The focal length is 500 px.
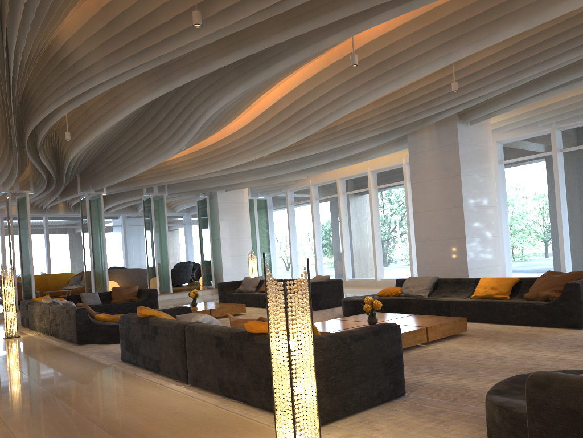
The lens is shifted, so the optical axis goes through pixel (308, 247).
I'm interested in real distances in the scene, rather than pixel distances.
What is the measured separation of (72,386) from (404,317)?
4.01 meters

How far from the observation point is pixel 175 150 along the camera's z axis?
10728 mm

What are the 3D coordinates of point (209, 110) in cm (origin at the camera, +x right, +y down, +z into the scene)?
(-163, -224, 823)

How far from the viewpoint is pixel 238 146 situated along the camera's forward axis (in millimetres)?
11959

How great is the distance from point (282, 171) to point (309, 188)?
10.5 ft

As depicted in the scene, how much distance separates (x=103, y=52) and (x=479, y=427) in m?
5.66

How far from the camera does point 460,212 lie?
999cm

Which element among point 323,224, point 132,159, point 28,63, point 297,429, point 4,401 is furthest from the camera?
point 323,224

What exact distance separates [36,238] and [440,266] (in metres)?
17.2

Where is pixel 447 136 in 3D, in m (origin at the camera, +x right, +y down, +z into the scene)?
(2.78, -2.24, 10.13)

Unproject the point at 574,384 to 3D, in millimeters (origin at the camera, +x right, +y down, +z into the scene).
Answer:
(1070, 546, 2033)

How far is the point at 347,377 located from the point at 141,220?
21632mm

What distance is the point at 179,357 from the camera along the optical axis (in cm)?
486

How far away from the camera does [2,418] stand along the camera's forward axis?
4.16m

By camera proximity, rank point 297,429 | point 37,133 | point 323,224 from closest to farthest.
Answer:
point 297,429
point 37,133
point 323,224

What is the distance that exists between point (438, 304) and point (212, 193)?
38.1ft

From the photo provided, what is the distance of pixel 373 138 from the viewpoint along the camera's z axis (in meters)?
11.5

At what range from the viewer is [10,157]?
11.4 metres

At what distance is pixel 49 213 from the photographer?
67.4ft

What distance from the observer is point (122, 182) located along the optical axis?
15.1 meters

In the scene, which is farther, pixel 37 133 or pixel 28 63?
pixel 37 133

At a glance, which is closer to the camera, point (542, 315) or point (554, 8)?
point (554, 8)

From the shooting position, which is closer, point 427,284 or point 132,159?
point 427,284
